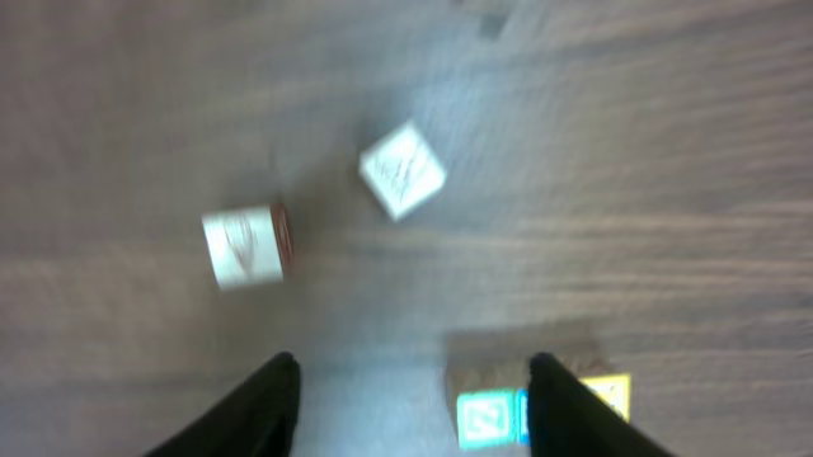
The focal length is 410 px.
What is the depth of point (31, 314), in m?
0.212
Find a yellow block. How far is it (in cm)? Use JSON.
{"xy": [607, 386], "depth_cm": 21.1}
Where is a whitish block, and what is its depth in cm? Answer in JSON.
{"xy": [402, 170], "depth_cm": 18.4}
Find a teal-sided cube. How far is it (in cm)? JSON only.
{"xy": [487, 406], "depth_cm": 20.4}
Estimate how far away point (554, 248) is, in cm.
22.7
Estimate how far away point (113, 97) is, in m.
0.198
